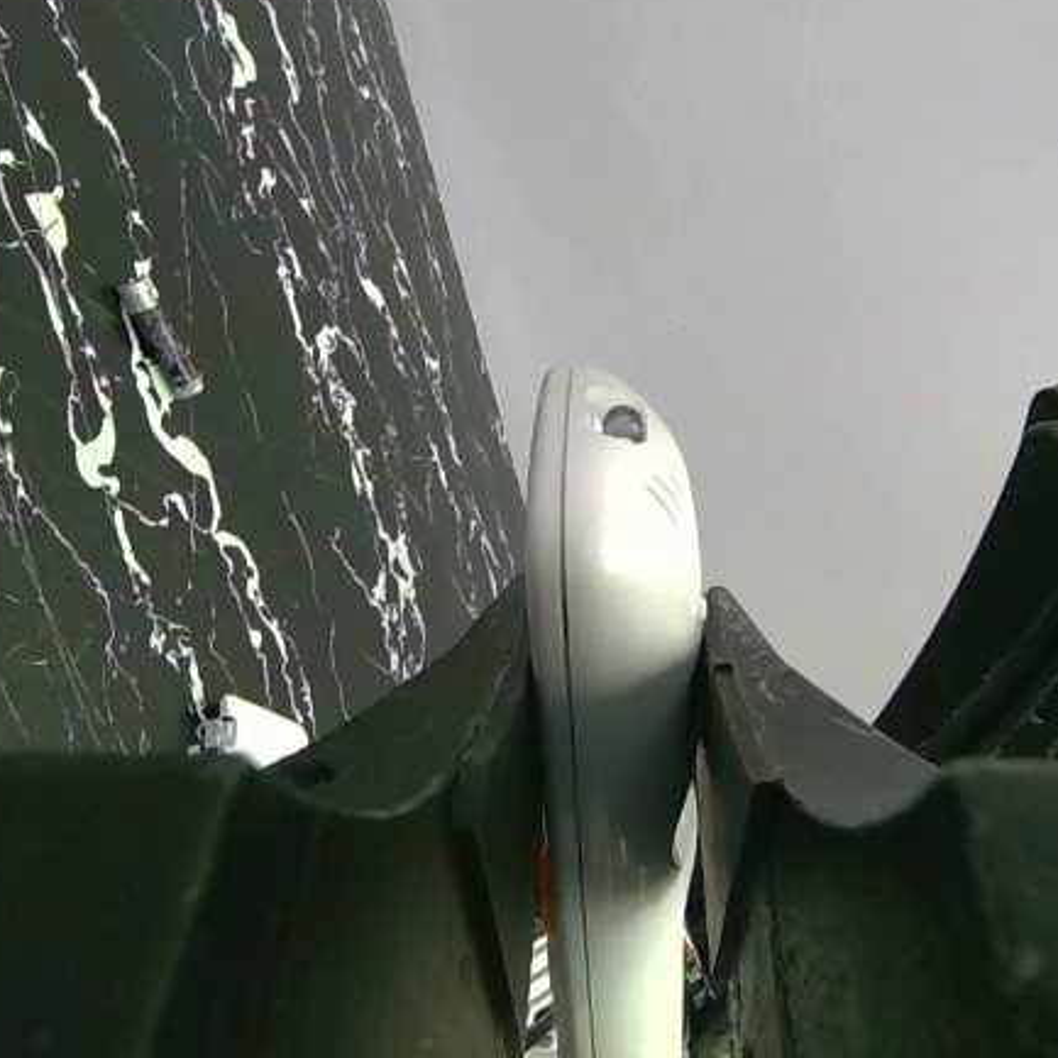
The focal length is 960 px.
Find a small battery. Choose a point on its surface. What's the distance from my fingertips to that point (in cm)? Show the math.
Where the fingertips would meet: pixel (619, 604), depth: about 14.9 cm
Small battery: pixel (142, 301), depth: about 31.8 cm
Ahead = object depth - fingertip depth = 31.8 - 14.9 = 16.9 cm
Right of the fingertips: about -16.2 cm
Down from the fingertips: about -7.9 cm
Straight-line distance = sqrt(ahead^2 + right^2 + down^2) = sqrt(16.9^2 + (-16.2)^2 + (-7.9)^2) = 24.7 cm
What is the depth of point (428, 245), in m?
0.649
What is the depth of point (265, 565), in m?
0.367
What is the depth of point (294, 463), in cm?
40.6
